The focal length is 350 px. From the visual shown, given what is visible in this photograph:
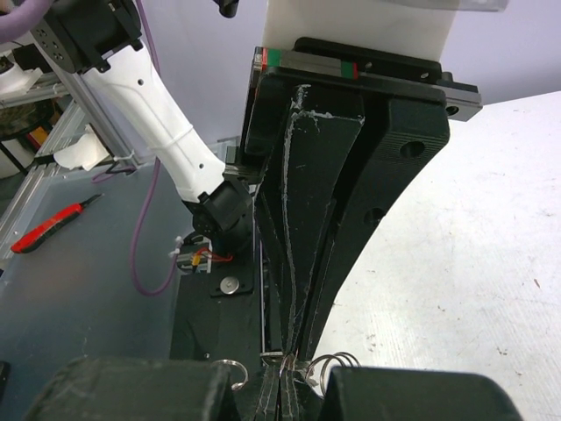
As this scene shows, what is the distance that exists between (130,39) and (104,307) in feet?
1.28

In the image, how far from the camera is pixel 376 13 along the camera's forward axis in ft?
0.30

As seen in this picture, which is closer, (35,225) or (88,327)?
(88,327)

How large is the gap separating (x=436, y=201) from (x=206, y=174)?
1.171 ft

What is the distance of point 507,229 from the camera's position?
48.3 cm

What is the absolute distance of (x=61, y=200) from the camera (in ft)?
2.35

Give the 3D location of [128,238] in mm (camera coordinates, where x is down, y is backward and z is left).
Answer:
(52, -614, 269)

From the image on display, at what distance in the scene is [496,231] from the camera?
1.596ft

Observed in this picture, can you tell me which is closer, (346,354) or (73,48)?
(73,48)

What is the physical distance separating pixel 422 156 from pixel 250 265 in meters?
0.44

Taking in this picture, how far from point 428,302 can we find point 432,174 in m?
0.23

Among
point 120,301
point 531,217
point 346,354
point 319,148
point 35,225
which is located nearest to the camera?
point 319,148

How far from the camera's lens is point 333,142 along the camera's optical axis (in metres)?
0.10

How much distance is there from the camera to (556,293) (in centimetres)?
41.7

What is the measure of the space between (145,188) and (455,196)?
1.853 feet

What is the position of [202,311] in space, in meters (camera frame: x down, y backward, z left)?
(0.148, -0.497, 0.111)

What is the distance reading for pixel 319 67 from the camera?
0.09 meters

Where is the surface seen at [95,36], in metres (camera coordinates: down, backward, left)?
(-0.171, -0.339, 0.181)

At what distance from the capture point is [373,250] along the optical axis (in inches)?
20.15

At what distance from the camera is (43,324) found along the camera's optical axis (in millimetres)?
531

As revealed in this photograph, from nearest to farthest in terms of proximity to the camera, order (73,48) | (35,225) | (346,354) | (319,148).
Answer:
(319,148) → (73,48) → (346,354) → (35,225)

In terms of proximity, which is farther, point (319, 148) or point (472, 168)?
point (472, 168)

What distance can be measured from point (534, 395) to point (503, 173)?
0.33 meters
